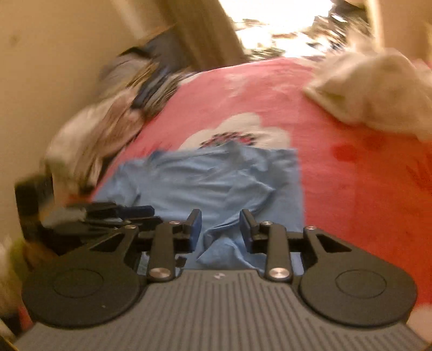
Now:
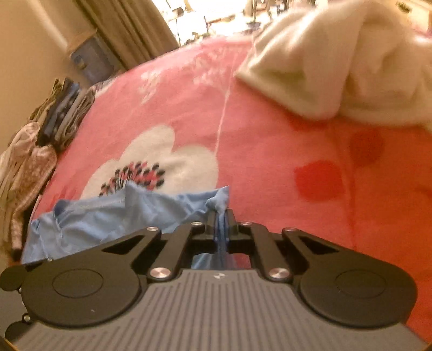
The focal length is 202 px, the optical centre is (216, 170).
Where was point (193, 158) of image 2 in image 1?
[274, 134]
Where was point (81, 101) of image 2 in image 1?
[169, 84]
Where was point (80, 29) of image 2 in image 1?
[155, 24]
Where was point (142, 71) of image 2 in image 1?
[227, 73]
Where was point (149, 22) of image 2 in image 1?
[222, 28]
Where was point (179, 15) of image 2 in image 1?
[246, 26]
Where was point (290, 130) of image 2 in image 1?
[333, 127]
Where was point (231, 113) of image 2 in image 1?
[299, 113]
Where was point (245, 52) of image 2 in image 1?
[309, 75]
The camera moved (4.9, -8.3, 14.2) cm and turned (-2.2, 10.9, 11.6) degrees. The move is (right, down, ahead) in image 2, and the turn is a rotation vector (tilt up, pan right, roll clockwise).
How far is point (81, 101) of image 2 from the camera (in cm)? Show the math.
In image 1: (169, 84)
Lens distortion: too large to triangulate
Estimated depth ≈ 50.0 cm
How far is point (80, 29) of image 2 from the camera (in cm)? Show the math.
In image 1: (155, 24)
Lens distortion: too large to triangulate
Estimated depth ≈ 103.0 cm
